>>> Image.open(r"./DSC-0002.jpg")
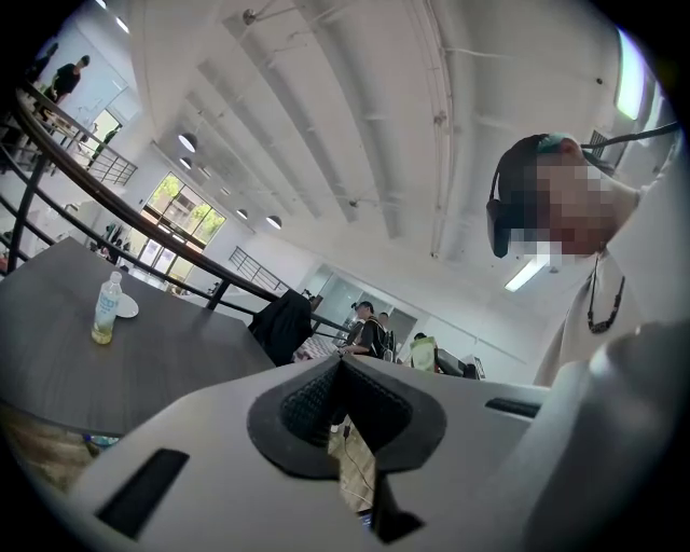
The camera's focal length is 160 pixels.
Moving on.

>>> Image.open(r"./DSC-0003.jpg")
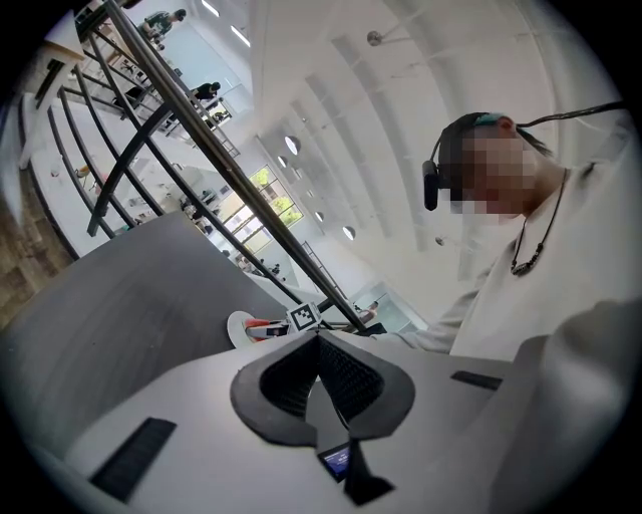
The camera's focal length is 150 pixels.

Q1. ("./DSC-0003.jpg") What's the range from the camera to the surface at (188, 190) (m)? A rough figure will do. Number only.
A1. 0.5

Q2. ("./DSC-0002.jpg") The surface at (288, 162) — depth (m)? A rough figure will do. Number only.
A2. 3.2

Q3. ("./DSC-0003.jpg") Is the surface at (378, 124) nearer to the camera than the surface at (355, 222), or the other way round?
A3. surface at (378, 124)

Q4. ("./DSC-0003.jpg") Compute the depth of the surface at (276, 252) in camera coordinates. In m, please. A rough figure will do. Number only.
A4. 7.1

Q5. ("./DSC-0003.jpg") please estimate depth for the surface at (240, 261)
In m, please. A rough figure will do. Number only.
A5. 6.1

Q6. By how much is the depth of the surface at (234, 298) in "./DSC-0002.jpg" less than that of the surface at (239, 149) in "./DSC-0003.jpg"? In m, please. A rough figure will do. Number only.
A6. 2.5

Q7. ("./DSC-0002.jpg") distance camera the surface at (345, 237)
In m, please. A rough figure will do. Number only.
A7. 4.3

